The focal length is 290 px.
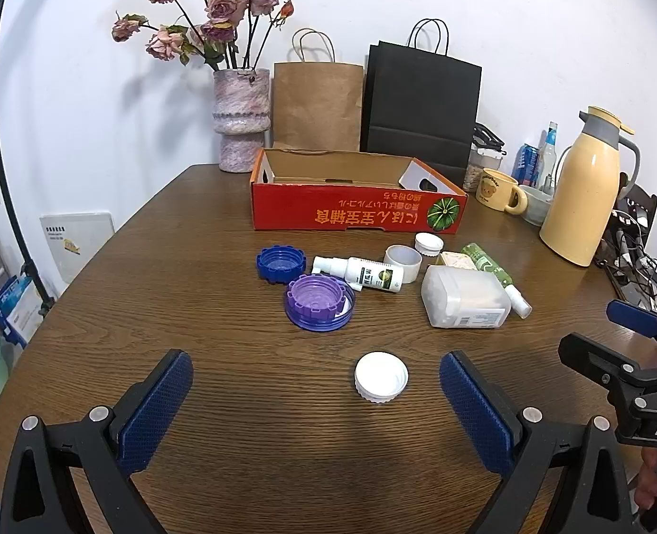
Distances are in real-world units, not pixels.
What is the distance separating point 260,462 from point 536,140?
1001mm

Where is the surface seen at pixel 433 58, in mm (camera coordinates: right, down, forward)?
(232, -444, 481)

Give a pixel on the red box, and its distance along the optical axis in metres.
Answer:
(358, 202), 0.391 metres

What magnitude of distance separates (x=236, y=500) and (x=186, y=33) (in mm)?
792

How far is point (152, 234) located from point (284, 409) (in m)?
0.326

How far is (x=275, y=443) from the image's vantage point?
16.7cm

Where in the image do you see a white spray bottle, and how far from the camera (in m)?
(360, 273), 0.300 m

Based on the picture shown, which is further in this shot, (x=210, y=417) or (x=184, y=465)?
(x=210, y=417)

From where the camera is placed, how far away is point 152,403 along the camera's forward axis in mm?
69

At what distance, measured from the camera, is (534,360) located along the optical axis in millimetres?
237

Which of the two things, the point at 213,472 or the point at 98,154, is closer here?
the point at 213,472

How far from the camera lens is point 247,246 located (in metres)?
0.363

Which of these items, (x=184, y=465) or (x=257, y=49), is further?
(x=257, y=49)

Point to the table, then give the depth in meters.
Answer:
(232, 440), 0.164 meters

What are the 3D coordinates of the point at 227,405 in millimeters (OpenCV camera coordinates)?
(-72, 100, 186)

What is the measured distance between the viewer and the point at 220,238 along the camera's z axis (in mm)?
374

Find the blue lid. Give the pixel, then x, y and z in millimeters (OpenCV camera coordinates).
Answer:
[280,262], at (-52, -4, 317)

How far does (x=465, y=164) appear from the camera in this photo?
610mm

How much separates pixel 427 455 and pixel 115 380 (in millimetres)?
247

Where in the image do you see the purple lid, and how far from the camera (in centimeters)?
[320,300], 26.5 centimeters

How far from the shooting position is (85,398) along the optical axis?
0.515ft

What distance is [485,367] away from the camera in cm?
23.2

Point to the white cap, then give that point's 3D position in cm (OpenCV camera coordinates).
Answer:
(381, 376), at (4.0, 8.1, 20.4)
